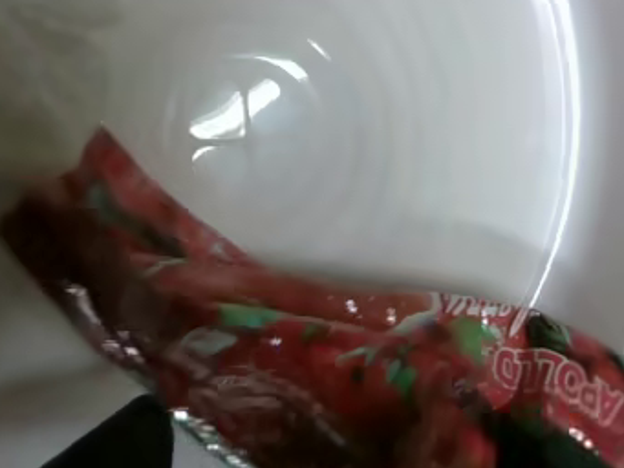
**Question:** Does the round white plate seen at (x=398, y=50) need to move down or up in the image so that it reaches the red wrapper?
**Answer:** Down.

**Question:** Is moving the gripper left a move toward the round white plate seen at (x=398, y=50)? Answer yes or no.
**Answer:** No.

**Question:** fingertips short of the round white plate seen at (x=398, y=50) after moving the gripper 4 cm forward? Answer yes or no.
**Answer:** Yes.

